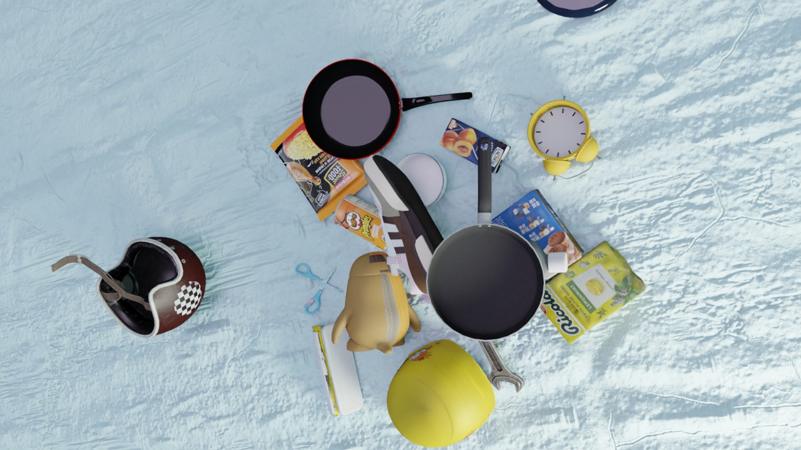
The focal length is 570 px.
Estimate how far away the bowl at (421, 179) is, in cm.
118.4
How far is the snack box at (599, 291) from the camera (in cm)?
108.6
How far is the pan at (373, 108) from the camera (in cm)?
120.0
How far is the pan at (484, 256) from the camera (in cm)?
101.6
